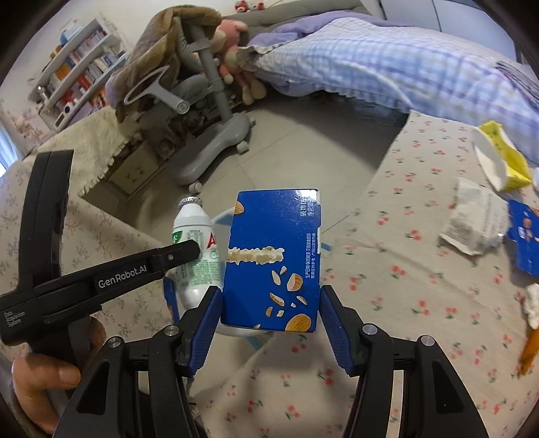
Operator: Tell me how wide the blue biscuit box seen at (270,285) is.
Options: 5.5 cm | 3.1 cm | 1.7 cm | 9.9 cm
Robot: 5.5 cm
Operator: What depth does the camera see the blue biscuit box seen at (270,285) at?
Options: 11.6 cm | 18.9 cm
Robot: 11.6 cm
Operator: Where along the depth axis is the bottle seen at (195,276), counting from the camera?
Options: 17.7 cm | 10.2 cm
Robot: 17.7 cm
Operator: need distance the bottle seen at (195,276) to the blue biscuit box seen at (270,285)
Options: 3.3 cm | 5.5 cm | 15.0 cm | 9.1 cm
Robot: 9.1 cm
